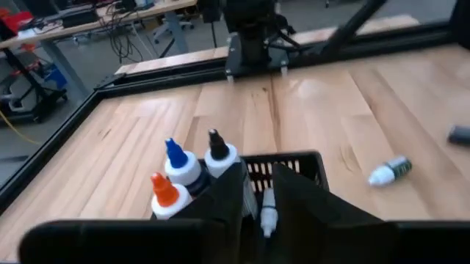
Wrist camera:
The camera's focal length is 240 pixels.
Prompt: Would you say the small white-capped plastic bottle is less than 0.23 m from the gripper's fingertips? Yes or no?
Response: yes

